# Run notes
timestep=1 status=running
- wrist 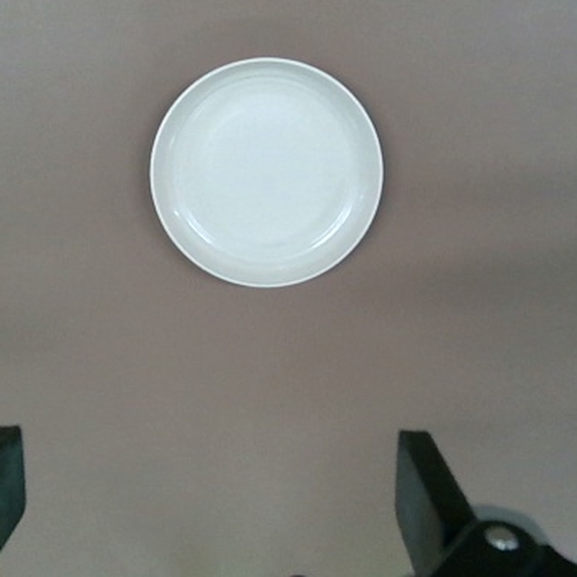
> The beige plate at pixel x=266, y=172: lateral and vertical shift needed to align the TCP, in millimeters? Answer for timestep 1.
The end effector points straight at the beige plate at pixel x=266, y=172 after shifting 22 mm right and 49 mm up.
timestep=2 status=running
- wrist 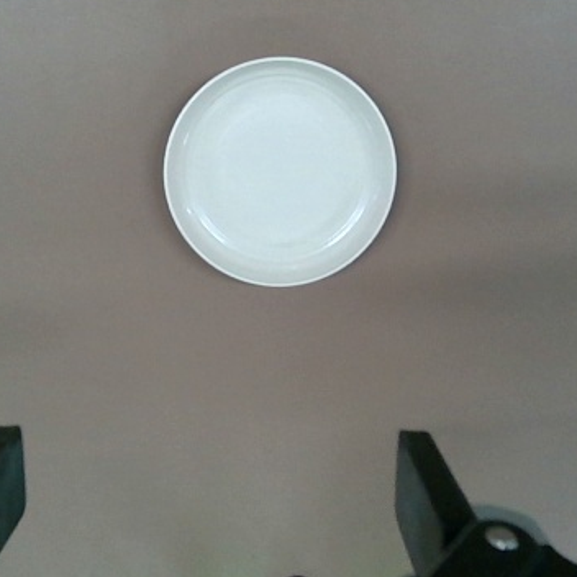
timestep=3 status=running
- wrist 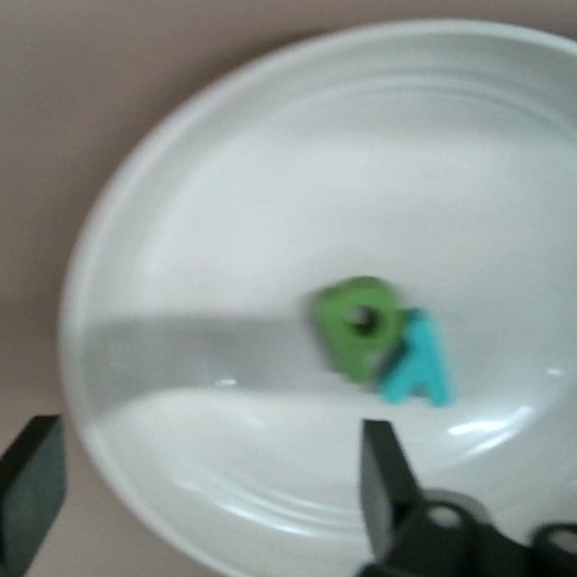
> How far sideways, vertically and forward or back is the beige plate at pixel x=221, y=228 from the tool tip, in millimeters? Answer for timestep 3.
In the end effector's own frame, reaching the beige plate at pixel x=221, y=228 takes a move of 0 mm right, 52 mm up and 29 mm forward.
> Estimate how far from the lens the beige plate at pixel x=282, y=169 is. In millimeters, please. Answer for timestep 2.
The distance between the lens and the beige plate at pixel x=282, y=169 is 561 mm.
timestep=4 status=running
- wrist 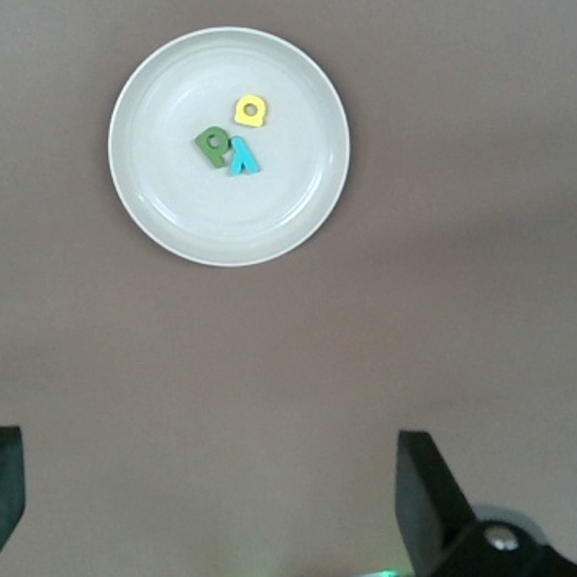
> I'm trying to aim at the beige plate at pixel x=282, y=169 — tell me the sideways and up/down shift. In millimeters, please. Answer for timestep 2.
The lateral and vertical move bringing the gripper in line with the beige plate at pixel x=282, y=169 is 36 mm right and 52 mm up.
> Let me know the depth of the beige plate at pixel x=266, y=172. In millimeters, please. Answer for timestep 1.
The beige plate at pixel x=266, y=172 lies at roughly 561 mm from the camera.
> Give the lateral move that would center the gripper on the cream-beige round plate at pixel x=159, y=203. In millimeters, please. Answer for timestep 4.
To line the gripper up with the cream-beige round plate at pixel x=159, y=203, it needs to move 70 mm left.
